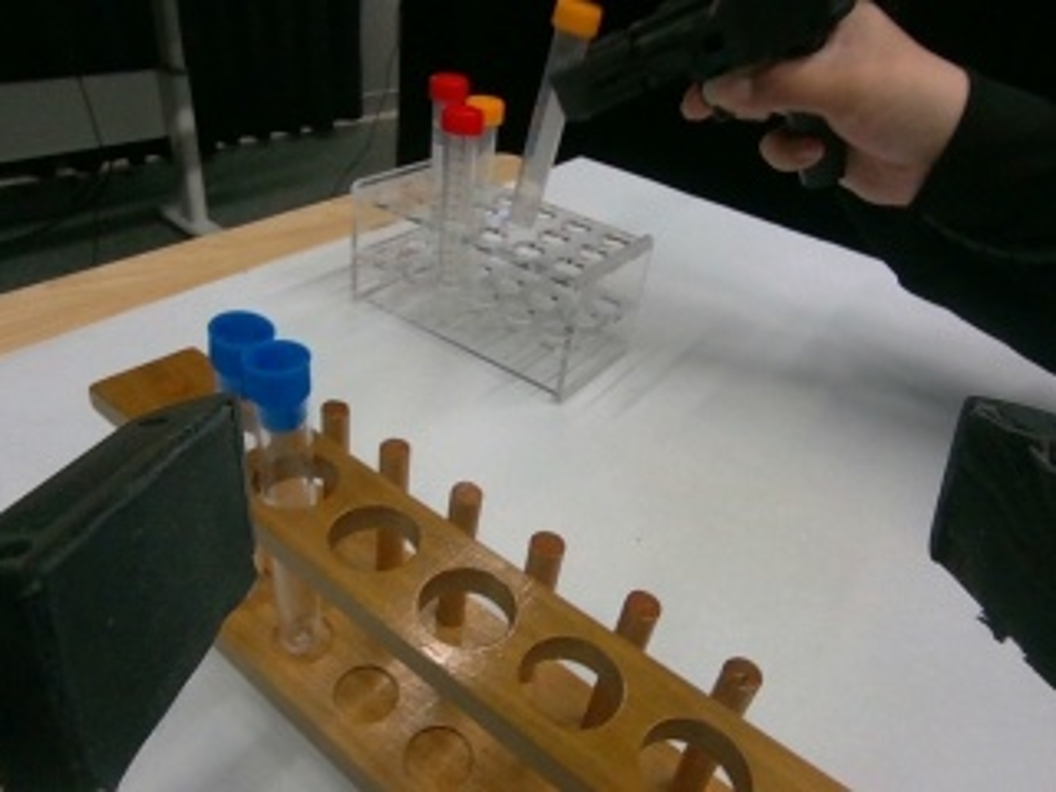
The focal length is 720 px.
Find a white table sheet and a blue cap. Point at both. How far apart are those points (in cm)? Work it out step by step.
White table sheet: at (730, 470), depth ≈ 35.4 cm
Blue cap: at (278, 358), depth ≈ 17.9 cm
Offset in the image plane ≈ 17.0 cm
Depth offset = 35.4 - 17.9 = 17.5 cm
Total distance = sqrt(offset in the image plane^2 + depth offset^2) = sqrt(17.0^2 + 17.5^2) = 24.4 cm
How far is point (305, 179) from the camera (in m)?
2.250
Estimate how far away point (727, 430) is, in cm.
38.1
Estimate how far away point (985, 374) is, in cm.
46.5
